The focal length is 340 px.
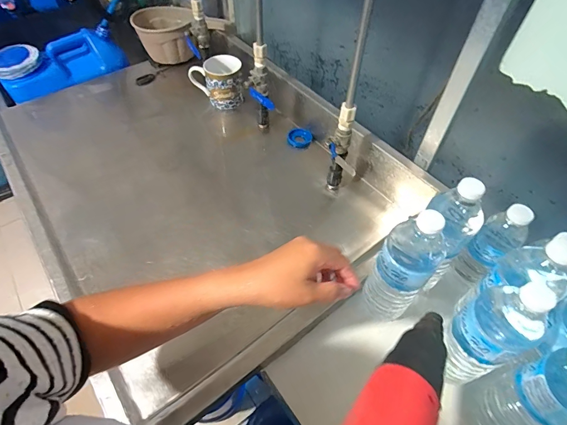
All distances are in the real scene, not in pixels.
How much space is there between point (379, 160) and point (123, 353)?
542mm

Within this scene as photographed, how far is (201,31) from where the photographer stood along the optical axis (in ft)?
2.78

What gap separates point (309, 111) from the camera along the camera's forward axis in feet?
2.84

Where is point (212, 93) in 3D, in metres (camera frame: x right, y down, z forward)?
(-0.178, -0.299, 0.866)

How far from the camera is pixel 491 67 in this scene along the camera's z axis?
1.565 feet

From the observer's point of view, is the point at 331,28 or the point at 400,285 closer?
the point at 400,285

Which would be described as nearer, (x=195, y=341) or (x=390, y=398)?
(x=390, y=398)

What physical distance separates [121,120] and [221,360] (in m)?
0.92

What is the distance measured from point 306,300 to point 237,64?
2.445ft

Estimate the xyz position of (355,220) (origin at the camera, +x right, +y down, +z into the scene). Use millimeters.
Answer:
(170, 18, 811)

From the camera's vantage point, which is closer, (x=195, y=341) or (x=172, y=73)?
(x=195, y=341)

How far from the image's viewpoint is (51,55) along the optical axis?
1.02 meters

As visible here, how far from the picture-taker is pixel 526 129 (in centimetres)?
49.1

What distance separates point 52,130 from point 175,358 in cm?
90.3

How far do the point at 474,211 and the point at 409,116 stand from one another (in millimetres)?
273

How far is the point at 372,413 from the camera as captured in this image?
311 mm

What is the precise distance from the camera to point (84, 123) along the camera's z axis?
1.09 meters

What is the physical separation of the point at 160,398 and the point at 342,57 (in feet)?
2.42

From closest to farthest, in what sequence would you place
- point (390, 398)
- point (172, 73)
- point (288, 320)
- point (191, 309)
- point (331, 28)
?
1. point (390, 398)
2. point (191, 309)
3. point (288, 320)
4. point (331, 28)
5. point (172, 73)

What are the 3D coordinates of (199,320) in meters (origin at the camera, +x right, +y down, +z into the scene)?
(-0.091, 0.117, 0.373)

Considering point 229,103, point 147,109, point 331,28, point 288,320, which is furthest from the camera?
point 147,109

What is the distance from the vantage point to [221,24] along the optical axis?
0.90 metres

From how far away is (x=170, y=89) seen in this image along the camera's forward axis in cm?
103.4
